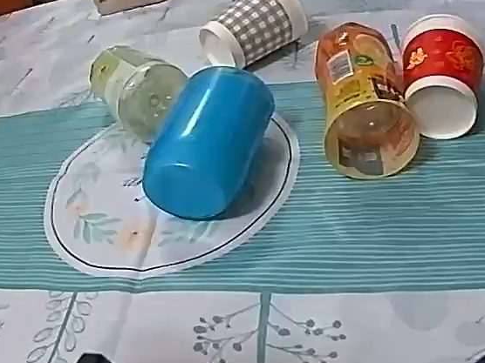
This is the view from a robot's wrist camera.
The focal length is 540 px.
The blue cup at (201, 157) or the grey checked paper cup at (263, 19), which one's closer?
The blue cup
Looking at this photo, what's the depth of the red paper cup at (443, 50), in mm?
362 mm
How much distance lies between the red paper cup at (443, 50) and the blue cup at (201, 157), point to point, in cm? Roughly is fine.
19 cm
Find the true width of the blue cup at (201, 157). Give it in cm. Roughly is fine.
7 cm
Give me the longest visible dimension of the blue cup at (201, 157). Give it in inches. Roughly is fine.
4 in
